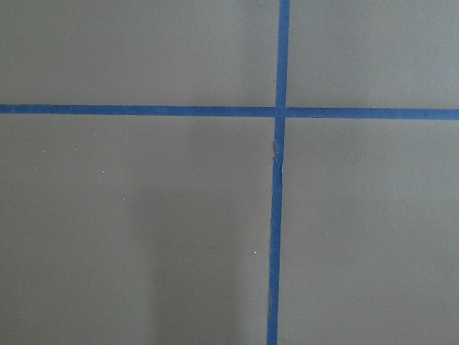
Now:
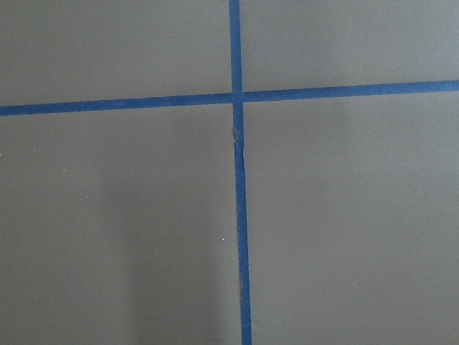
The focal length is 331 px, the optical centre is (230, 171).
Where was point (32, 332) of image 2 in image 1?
[58, 329]
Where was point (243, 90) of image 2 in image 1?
[287, 105]
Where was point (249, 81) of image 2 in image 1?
[293, 97]
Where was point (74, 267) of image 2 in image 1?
[104, 268]
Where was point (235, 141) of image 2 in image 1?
[275, 155]
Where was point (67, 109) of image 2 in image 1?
[111, 112]
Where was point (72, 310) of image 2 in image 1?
[99, 311]
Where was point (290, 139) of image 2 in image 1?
[331, 158]
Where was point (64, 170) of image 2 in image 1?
[104, 171]
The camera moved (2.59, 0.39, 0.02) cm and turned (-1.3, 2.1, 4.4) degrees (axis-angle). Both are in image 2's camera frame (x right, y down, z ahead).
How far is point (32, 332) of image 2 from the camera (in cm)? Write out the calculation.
Same point in image 1: (58, 329)
Lens distortion: small
Without the rotation = (58, 329) rotated by (1.3, -2.1, -4.4) degrees = (57, 336)
Shift in x = 57 - 32 = 25 px
Pixels from centre = 57 - 230 = -173 px
Depth = (focal length * move right - pixels from centre * move ahead) / shift = (331 * 2.59 - (-173) * 0.02) / 25 = (857.29 - (-3.46)) / 25 = 860.75 / 25 = 34.4 cm
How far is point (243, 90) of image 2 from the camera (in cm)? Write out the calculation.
Same point in image 1: (287, 105)
Lens distortion: small
Without the rotation = (287, 105) rotated by (1.3, -2.1, -4.4) degrees = (269, 94)
Shift in x = 269 - 243 = 26 px
Pixels from centre = 269 - 230 = 39 px
Depth = (focal length * move right - pixels from centre * move ahead) / shift = (331 * 2.59 - 39 * 0.02) / 26 = (857.29 - 0.78) / 26 = 856.51 / 26 = 32.9 cm
